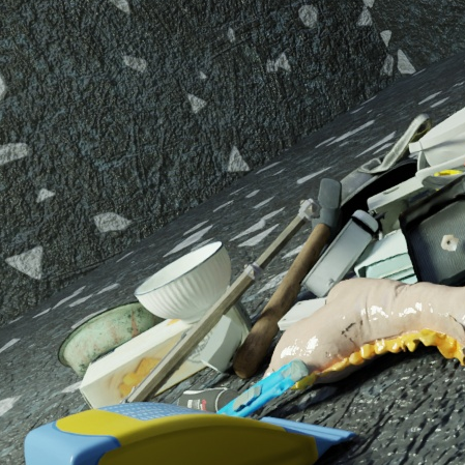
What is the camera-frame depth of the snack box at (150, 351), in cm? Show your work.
Edges: (78, 385), (248, 329)
True size across the line of sight ≈ 21.8 cm
Size in the image = √((248 - 78)² + (385 - 329)²) = 179 px
Focal length ≈ 950 px
Distance from the camera = focal length · true size / size in the image = 950 · 21.8 / 179 = 115.7 cm
